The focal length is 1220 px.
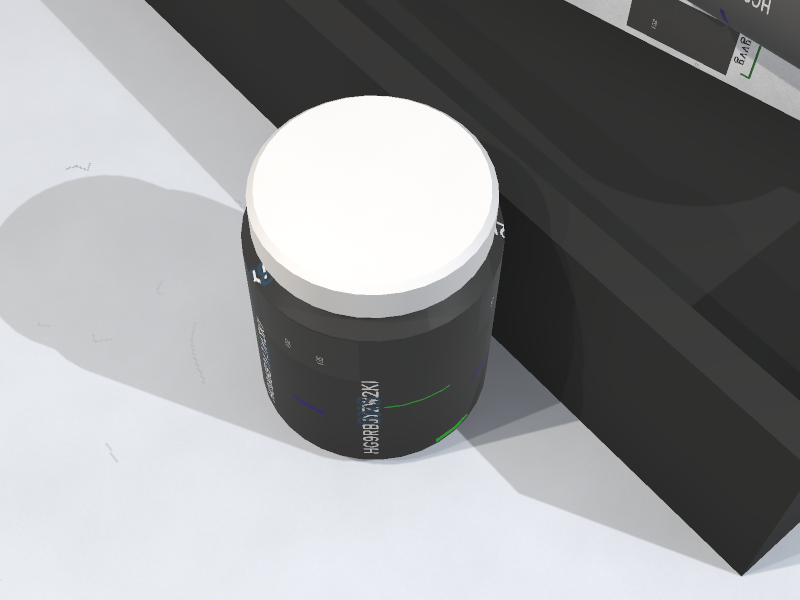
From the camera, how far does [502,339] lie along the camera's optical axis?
41.8cm

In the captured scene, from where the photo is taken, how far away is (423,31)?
19.64 inches

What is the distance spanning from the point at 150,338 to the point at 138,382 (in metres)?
0.017

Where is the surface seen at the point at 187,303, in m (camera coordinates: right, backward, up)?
(-0.074, -0.429, -0.001)

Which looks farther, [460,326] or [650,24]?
[650,24]

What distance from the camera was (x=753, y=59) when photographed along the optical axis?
18.39 inches

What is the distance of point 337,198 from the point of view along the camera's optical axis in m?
0.330

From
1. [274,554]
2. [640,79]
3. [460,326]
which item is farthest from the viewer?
[640,79]

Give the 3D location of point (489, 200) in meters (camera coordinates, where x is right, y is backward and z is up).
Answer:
(0.024, -0.330, 0.027)

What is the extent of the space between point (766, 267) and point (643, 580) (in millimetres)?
128

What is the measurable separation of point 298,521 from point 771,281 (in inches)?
7.35

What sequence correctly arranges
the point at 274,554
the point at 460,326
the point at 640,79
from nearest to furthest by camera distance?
the point at 460,326, the point at 274,554, the point at 640,79

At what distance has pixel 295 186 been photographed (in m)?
0.332

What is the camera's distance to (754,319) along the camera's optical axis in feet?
1.391

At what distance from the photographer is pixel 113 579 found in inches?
14.69

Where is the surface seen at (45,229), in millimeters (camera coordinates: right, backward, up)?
(-129, -445, 26)

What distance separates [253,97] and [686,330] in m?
0.213

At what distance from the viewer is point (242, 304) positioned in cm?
42.9

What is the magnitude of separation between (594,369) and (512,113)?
0.137 meters

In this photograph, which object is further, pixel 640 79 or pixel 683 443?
pixel 640 79

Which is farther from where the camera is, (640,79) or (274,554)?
(640,79)

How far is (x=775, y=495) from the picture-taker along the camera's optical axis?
334mm

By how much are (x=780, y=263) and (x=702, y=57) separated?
0.096 meters
